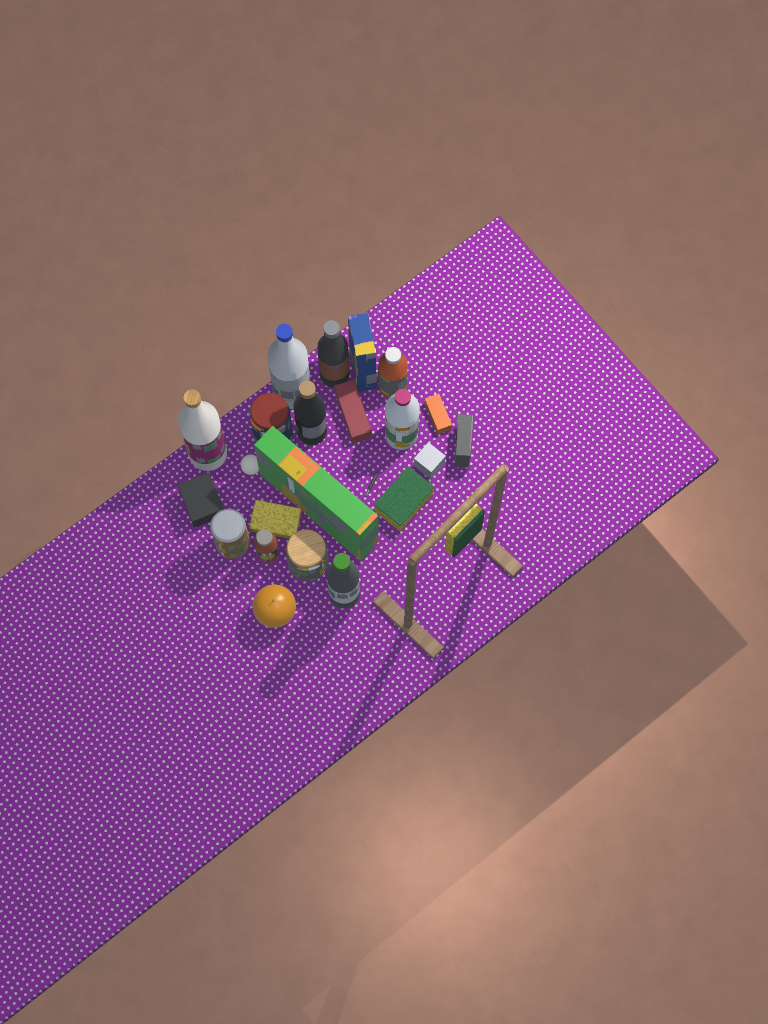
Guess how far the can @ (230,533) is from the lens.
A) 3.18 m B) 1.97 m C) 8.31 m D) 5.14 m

A

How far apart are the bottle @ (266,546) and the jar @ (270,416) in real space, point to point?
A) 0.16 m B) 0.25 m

B

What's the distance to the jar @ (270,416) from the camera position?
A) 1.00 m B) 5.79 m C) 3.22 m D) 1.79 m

C

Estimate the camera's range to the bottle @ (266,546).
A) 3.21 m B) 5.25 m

A

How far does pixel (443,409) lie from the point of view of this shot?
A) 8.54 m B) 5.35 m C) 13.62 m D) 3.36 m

D

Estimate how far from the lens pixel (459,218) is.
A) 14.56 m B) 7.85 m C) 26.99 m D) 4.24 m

D

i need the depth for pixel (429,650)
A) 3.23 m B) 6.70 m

A

